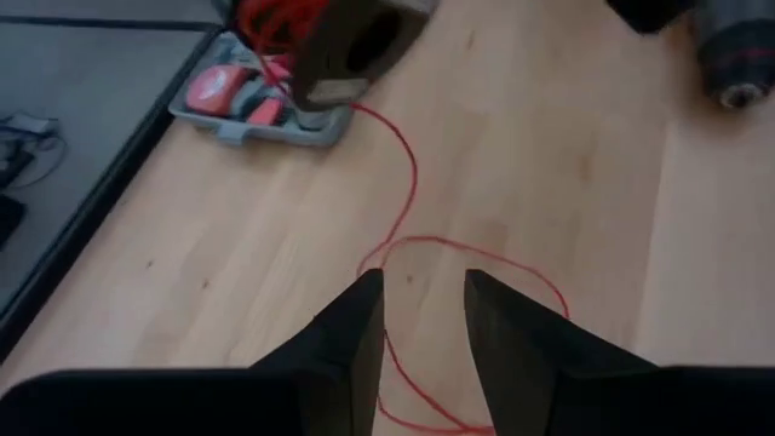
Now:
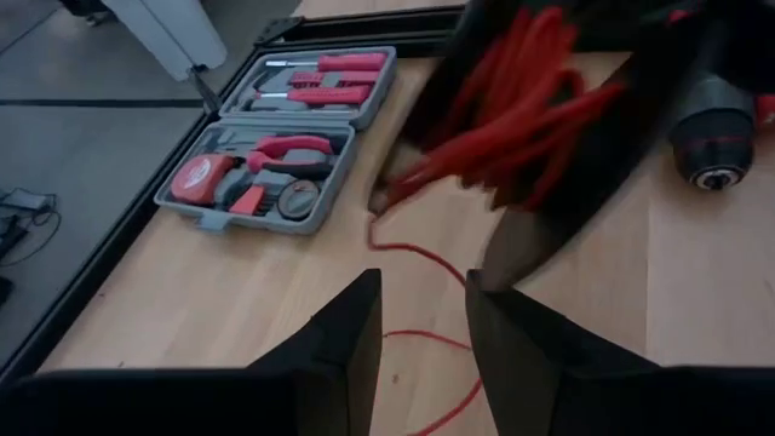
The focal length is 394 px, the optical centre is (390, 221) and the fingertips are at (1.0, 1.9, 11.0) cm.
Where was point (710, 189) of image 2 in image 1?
[733, 107]
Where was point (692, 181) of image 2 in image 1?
[715, 98]
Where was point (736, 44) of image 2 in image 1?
out of view
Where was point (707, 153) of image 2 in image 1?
[735, 69]
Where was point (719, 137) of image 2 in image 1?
[749, 51]
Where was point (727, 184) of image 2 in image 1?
[751, 101]
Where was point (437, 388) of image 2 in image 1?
[449, 291]
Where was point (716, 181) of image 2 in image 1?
[740, 98]
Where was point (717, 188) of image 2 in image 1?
[741, 106]
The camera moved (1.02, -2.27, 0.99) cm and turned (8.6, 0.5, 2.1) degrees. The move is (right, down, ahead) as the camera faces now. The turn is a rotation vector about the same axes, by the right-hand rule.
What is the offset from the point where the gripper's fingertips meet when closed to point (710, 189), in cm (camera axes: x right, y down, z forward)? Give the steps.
Same point in image 1: (733, 107)
Lens distortion: small
Without the rotation = (733, 107) rotated by (-8.6, -0.5, -2.1) degrees = (713, 158)
Shift in y = 158 - 189 = -31 px
Pixels from centre = 158 - 221 = -63 px
Depth = (focal length · move down - pixels from centre · move ahead) / shift = (394 · (-2.27) - (-63) · 0.99) / (-31) = (-894.38 - (-62.37)) / (-31) = -832.01 / (-31) = 26.8 cm
Right of the camera ≈ 22.1 cm
Down from the camera ≈ -2.2 cm
From the fingertips = (right, down, depth) - fingertips = (22.1, -2.2, 26.8) - (1.0, 1.9, 11.0) = (21.1, -4.1, 15.8) cm
Would the fingertips close on that exact spot? no
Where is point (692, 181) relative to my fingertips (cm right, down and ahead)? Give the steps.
Same point in image 1: (715, 98)
Lens distortion: small
Without the rotation = (715, 98) rotated by (-8.6, -0.5, -2.1) degrees = (694, 150)
Shift in y = 150 - 181 = -31 px
Pixels from centre = 150 - 221 = -71 px
Depth = (focal length · move down - pixels from centre · move ahead) / shift = (394 · (-2.27) - (-71) · 0.99) / (-31) = (-894.38 - (-70.29)) / (-31) = -824.09 / (-31) = 26.6 cm
Right of the camera ≈ 20.7 cm
Down from the camera ≈ -2.8 cm
From the fingertips = (right, down, depth) - fingertips = (20.7, -2.8, 26.6) - (1.0, 1.9, 11.0) = (19.7, -4.7, 15.6) cm
Would the fingertips close on that exact spot? no
